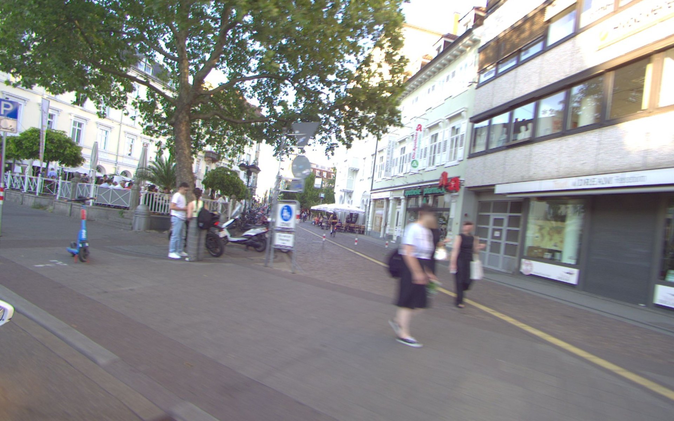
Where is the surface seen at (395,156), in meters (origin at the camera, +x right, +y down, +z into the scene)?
(4.53, -4.84, 27.44)

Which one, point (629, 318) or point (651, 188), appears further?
point (651, 188)

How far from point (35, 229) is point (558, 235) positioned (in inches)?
676

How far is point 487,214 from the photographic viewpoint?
16392 millimetres

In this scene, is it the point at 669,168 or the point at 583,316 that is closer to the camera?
the point at 583,316

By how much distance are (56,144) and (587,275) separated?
80.7 feet

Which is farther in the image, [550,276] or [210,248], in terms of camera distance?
[550,276]

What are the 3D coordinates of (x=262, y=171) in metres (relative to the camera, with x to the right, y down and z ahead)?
(-4.26, -2.64, 19.44)

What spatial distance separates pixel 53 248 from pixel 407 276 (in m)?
7.96

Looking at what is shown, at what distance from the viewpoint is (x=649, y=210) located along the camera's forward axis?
31.1ft

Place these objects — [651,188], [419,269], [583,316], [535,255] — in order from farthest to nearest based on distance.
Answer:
[535,255], [651,188], [583,316], [419,269]

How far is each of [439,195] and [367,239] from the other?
8.72 meters

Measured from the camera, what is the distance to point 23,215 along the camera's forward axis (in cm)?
1314

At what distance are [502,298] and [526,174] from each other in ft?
22.2

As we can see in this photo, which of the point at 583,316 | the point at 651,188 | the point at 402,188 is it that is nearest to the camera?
the point at 583,316

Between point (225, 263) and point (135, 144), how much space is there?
142 feet

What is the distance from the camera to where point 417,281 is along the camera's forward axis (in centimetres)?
413

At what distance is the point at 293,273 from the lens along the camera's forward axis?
8.09 meters

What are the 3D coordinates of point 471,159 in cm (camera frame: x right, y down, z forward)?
(638, -277, 1655)

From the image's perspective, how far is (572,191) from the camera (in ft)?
34.7

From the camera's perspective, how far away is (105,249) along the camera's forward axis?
837 cm

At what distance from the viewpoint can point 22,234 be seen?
29.6 ft

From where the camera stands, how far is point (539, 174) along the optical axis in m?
12.5
